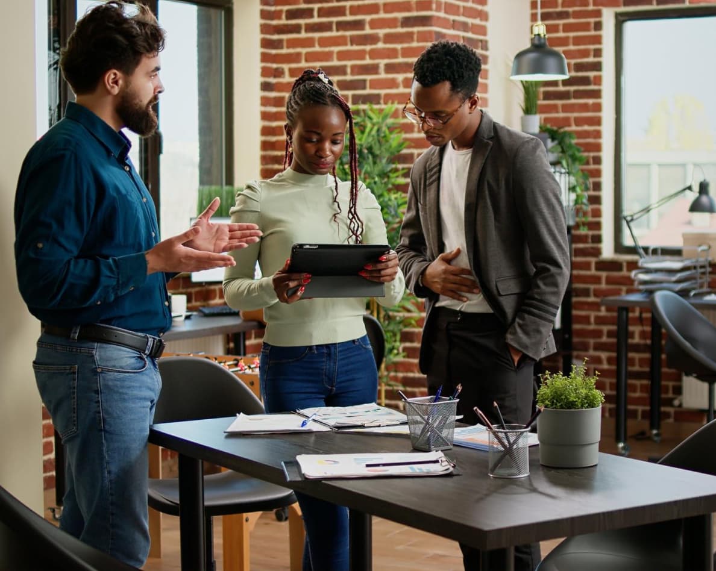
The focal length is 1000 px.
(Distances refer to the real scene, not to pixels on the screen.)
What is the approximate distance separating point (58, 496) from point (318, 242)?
2374 millimetres

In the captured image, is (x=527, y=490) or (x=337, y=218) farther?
(x=337, y=218)

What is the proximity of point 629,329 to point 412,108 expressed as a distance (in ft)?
12.0

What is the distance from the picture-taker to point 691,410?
595cm

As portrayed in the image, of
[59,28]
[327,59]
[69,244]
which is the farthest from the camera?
[327,59]

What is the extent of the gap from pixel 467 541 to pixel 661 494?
42 centimetres

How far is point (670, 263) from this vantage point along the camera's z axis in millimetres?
5500

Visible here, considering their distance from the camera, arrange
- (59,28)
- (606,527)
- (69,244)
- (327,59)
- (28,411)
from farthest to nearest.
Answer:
(327,59)
(59,28)
(28,411)
(69,244)
(606,527)

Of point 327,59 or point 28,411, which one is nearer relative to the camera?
point 28,411

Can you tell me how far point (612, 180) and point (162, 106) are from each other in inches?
111

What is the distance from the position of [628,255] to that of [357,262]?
4.00 meters

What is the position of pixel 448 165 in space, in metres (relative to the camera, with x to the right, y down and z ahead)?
(0.27, -0.35, 2.92)

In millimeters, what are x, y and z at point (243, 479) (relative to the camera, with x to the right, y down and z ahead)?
(-363, 618, 3162)

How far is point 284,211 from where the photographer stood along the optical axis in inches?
106

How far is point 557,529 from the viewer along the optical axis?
1.65 metres

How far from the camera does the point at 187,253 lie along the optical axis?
2178 millimetres

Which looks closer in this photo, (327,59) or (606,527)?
(606,527)

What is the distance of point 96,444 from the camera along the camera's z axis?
7.06 ft

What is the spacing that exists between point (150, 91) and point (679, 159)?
458 cm

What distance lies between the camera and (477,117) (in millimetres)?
2836

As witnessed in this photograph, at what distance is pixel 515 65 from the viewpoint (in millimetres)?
5348

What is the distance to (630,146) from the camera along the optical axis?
20.5 feet

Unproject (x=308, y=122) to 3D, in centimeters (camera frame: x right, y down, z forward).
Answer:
(-13, -43, 265)
